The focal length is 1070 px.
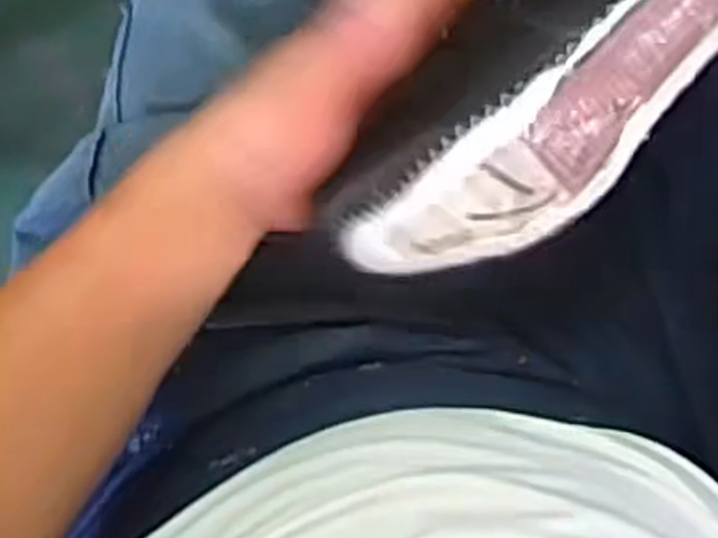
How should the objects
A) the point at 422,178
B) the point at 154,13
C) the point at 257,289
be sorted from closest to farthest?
the point at 422,178 < the point at 257,289 < the point at 154,13

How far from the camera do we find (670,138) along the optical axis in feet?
1.622

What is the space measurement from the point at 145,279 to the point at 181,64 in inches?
5.40

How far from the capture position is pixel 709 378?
0.496m

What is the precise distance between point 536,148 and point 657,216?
116 mm

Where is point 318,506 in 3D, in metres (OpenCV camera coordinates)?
(-0.014, 0.083, 0.383)

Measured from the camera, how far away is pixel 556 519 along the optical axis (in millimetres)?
366

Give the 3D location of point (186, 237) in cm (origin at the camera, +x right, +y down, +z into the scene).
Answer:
(-6.9, -1.3, 43.7)

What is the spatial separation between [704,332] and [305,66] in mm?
240

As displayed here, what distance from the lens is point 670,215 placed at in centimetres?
50.0

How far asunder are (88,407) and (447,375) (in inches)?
6.20

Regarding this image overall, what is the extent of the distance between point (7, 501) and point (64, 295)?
7.7 cm

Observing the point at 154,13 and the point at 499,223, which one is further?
the point at 154,13

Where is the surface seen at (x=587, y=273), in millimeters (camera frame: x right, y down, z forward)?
(108, 2, 501)

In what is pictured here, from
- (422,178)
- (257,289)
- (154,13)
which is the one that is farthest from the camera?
(154,13)

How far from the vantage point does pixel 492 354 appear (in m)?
0.497

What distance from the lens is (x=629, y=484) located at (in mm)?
393

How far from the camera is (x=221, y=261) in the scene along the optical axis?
0.450m

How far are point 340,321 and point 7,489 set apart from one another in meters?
0.162

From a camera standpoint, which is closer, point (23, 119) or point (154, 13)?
point (154, 13)

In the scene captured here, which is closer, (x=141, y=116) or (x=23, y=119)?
(x=141, y=116)

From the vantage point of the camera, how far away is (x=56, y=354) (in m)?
0.414

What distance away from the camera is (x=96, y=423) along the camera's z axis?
43.2 cm
